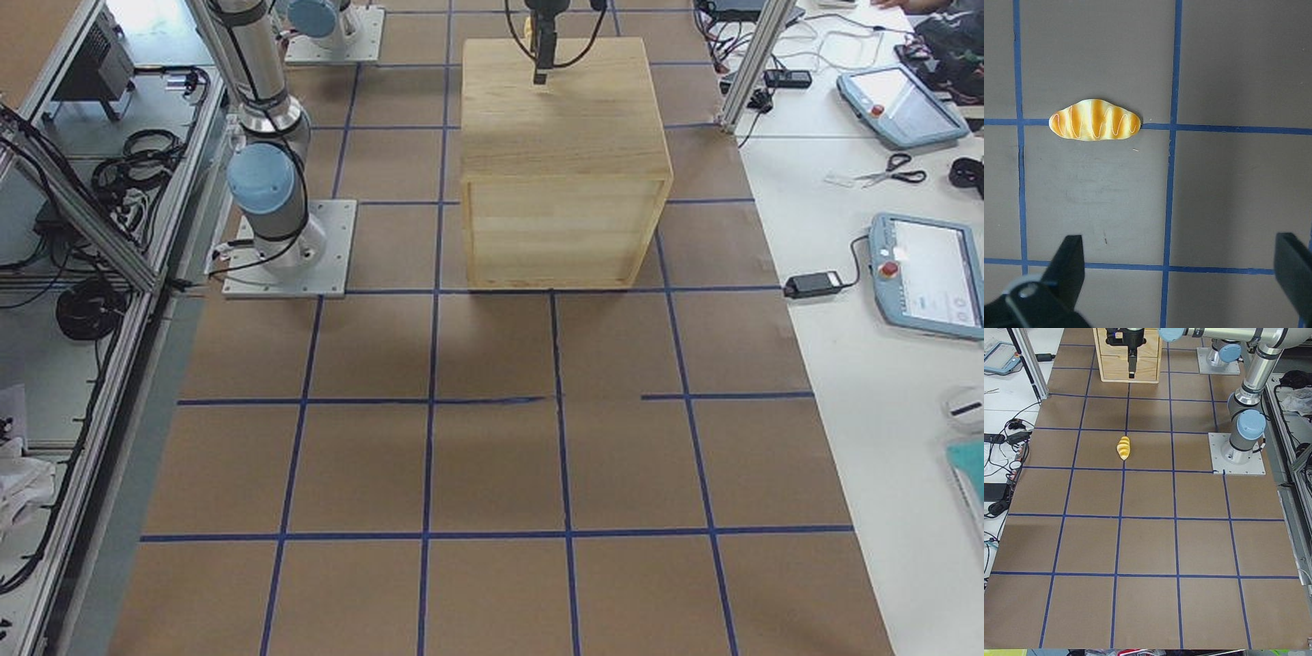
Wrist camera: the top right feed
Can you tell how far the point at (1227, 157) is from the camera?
20.3 in
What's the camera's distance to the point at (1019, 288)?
3.9 in
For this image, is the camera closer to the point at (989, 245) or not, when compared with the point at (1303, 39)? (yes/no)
no
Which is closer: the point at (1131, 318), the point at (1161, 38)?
the point at (1161, 38)
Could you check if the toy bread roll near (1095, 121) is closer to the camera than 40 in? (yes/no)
yes
